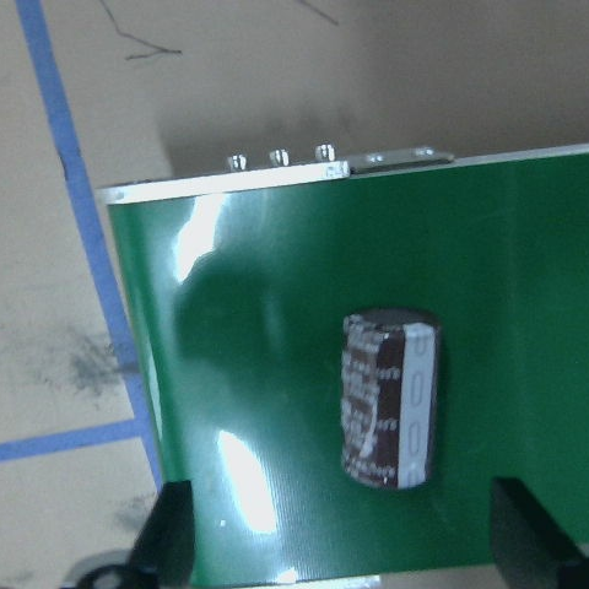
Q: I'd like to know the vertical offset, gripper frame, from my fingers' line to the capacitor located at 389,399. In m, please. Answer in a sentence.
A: Move 0.021 m up.
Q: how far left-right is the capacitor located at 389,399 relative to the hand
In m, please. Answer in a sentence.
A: I'd say 0.019 m right.
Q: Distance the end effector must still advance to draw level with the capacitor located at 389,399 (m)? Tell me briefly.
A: 0.026 m more.
